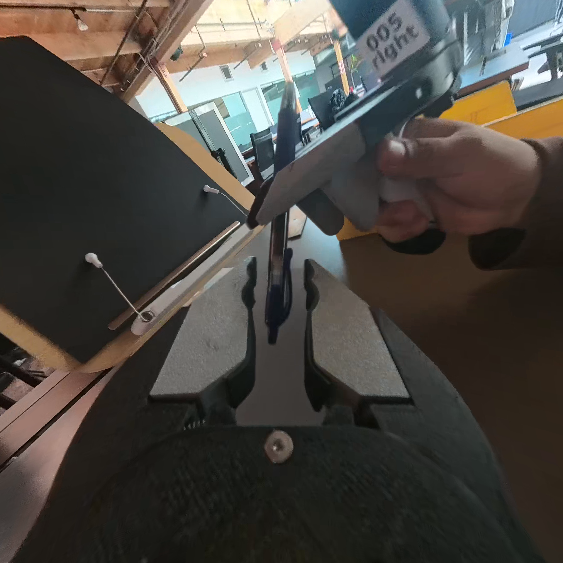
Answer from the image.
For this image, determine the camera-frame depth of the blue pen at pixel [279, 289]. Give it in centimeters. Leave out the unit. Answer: 12.6
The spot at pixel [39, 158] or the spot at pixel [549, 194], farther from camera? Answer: spot at pixel [39, 158]
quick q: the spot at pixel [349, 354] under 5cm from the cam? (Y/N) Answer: N.
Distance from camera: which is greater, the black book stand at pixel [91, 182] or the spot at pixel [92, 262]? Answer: black book stand at pixel [91, 182]
